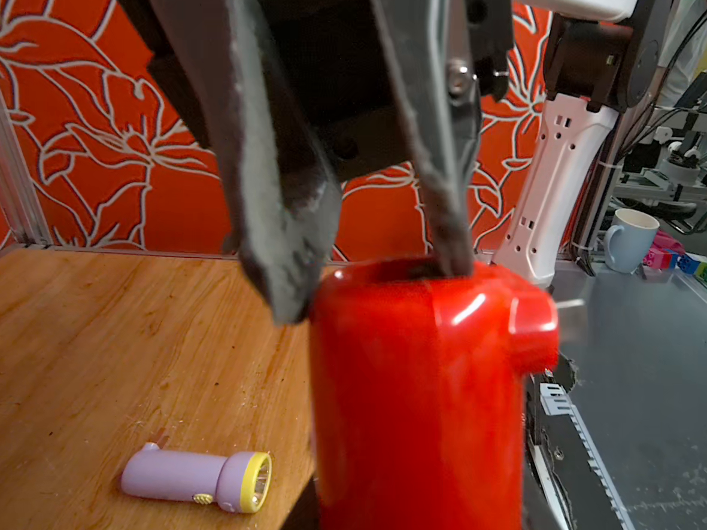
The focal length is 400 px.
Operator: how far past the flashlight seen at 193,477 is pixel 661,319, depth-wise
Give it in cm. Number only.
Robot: 22.9
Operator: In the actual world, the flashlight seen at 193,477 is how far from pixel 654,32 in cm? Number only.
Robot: 53.5
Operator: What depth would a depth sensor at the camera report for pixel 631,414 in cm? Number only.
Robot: 46.9
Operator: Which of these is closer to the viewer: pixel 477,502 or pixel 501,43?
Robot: pixel 477,502
